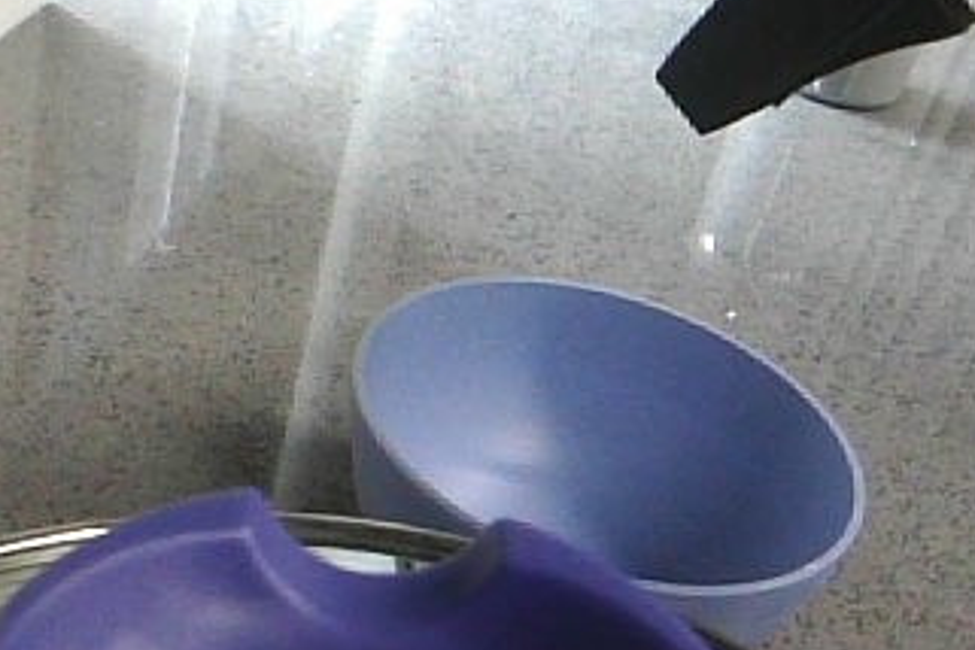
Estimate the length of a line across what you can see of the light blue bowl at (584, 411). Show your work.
Physical size ≈ 15.0 cm
Edge pixels: (355, 356), (858, 528)
Apparent size = √((858 − 355)² + (528 − 356)²) = 532 px
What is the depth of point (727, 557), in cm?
46.4
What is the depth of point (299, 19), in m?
0.806
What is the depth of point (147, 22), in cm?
75.4
